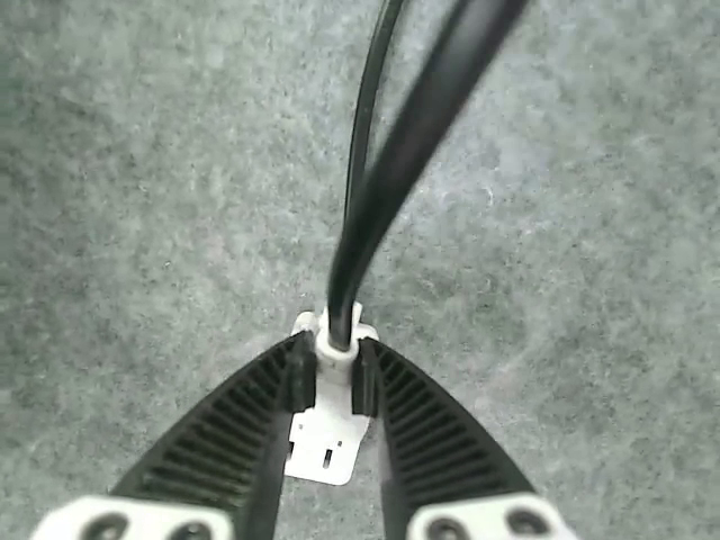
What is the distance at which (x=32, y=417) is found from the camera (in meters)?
0.171

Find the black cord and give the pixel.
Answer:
(389, 179)

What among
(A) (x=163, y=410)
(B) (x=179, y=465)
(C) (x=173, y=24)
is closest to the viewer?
(B) (x=179, y=465)

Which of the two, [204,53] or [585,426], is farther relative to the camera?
[585,426]

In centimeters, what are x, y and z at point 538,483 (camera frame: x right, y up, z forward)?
(6.1, -7.7, 18.5)

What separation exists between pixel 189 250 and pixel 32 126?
0.060 m

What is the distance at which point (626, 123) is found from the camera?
0.542 ft

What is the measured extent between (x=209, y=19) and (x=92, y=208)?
69mm

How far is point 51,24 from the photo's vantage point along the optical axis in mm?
151

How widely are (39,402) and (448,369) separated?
138mm

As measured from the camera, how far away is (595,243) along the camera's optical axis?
171 millimetres

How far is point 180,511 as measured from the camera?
0.074 m

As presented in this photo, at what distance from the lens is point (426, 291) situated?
171mm

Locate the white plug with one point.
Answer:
[334,388]

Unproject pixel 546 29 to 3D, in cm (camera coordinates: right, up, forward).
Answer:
(5.5, 7.5, 15.9)

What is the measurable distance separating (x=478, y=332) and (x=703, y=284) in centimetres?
8.0

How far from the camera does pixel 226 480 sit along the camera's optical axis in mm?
83

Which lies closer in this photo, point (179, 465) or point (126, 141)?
point (179, 465)

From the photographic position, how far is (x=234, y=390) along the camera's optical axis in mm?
103
